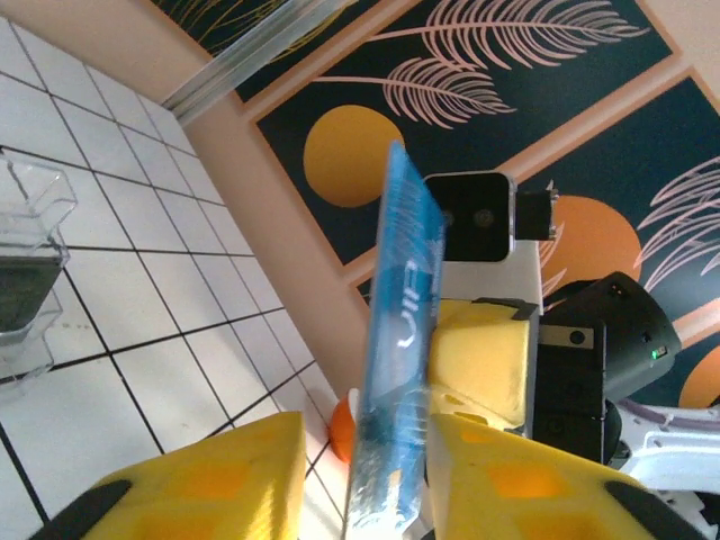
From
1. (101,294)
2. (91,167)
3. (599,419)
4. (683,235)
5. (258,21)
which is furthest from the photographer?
(258,21)

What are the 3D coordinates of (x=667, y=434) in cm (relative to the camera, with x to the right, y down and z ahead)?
(22.8, 11.9, 32.4)

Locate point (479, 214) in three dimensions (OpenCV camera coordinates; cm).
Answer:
(5.6, -2.7, 20.4)

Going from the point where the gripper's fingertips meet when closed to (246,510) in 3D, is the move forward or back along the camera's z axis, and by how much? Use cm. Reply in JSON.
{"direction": "back", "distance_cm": 3.6}

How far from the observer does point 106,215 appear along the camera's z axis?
1.458ft

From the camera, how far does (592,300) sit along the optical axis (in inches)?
10.00

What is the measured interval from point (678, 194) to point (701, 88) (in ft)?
0.527

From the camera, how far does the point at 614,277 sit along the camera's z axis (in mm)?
258

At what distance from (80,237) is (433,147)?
54.6 centimetres

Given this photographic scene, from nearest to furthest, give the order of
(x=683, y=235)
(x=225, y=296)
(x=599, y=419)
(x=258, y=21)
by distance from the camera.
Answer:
1. (x=599, y=419)
2. (x=225, y=296)
3. (x=683, y=235)
4. (x=258, y=21)

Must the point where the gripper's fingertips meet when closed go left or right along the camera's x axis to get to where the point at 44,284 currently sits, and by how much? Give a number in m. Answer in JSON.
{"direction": "left", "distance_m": 0.178}

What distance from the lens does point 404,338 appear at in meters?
0.104

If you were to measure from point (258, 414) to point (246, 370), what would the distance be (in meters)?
0.055

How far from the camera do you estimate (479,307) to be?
16.6 cm

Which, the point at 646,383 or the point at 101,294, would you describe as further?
the point at 101,294

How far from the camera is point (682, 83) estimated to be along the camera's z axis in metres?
0.672

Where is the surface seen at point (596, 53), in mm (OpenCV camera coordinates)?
(376, -345, 694)

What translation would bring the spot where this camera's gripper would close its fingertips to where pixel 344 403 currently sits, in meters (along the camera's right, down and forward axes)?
(-0.019, 0.145, 0.515)

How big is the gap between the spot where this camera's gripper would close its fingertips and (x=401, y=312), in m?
0.027

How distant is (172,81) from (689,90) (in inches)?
32.61

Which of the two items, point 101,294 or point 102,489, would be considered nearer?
point 102,489

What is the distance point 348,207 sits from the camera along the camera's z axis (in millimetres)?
775

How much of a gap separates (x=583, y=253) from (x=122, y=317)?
653 millimetres

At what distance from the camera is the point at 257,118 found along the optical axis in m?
0.804

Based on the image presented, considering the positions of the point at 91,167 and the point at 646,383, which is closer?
the point at 646,383

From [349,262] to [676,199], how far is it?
1.717 ft

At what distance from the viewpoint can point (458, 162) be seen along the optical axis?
2.427 ft
